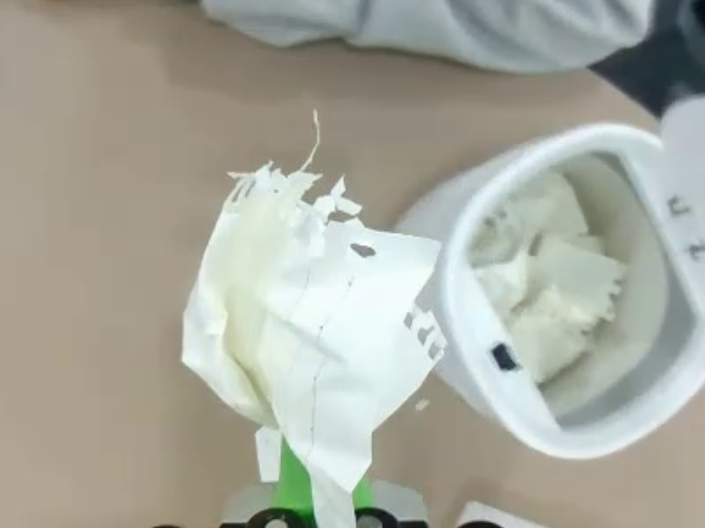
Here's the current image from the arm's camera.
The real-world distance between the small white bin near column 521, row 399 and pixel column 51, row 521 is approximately 11.7 inches.
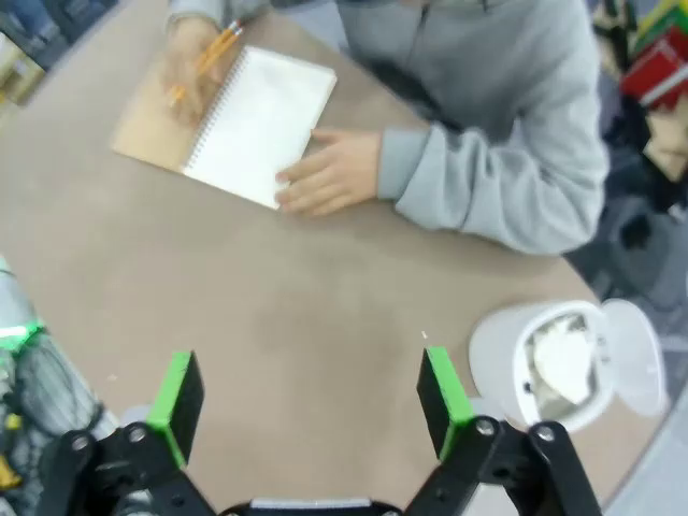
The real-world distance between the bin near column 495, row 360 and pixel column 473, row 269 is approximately 5.4 inches.
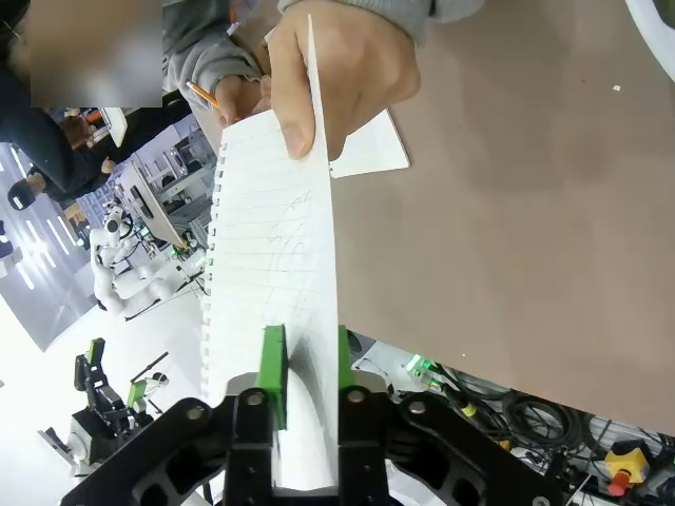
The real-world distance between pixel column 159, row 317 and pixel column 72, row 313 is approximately 44.6 inches.
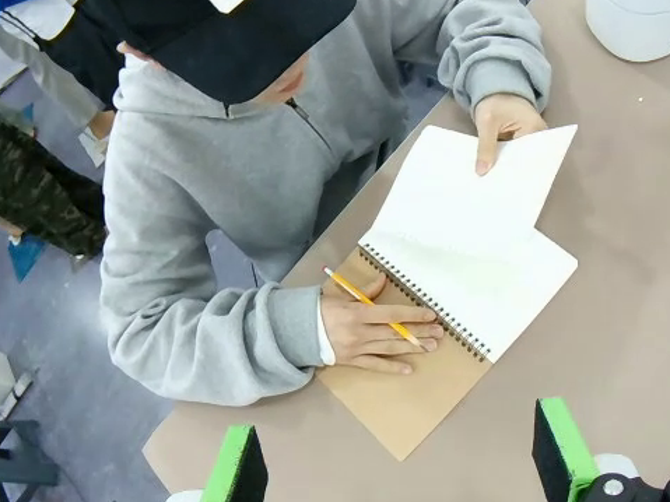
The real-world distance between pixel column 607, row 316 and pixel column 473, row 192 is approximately 7.5 inches.
